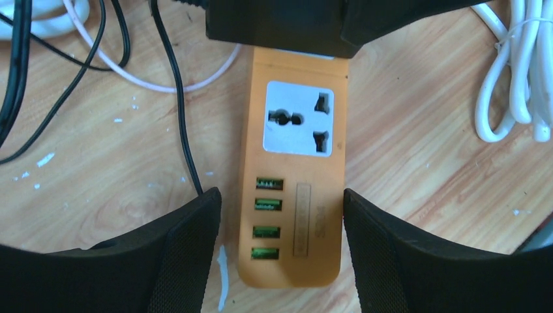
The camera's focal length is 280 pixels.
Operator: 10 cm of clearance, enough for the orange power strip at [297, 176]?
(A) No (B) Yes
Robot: B
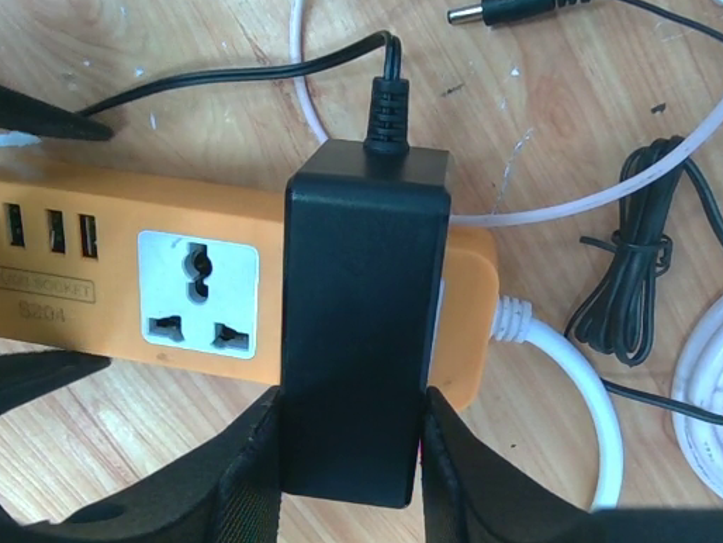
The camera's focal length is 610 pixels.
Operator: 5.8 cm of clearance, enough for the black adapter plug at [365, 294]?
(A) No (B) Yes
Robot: B
